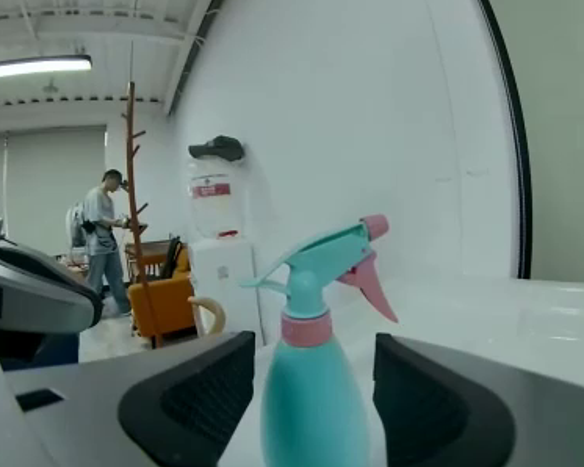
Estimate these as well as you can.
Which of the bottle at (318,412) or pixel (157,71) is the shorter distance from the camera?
The bottle at (318,412) is in front.
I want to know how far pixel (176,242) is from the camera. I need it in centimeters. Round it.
Close to 221 centimeters.
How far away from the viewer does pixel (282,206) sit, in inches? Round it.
35 inches or so.
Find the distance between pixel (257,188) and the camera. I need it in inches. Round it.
Approximately 42 inches.
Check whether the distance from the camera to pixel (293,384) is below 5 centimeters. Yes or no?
No
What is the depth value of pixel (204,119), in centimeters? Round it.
Looks like 174 centimeters.
